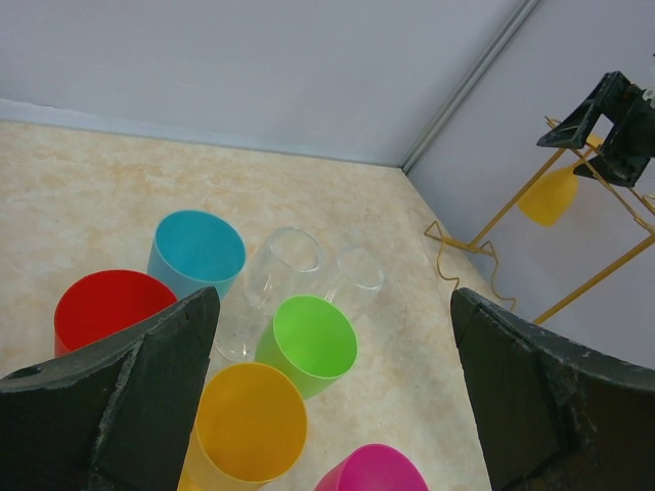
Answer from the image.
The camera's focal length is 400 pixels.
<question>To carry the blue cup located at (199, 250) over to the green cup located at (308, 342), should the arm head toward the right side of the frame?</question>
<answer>yes</answer>
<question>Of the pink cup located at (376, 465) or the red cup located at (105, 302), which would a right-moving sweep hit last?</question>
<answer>the pink cup</answer>
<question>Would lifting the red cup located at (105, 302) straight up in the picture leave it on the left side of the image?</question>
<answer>yes</answer>
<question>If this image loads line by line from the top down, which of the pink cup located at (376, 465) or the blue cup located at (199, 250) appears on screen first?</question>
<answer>the blue cup</answer>
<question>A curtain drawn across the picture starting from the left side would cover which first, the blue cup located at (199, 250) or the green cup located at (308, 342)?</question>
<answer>the blue cup</answer>
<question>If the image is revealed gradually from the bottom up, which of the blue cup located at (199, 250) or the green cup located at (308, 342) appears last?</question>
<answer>the blue cup</answer>
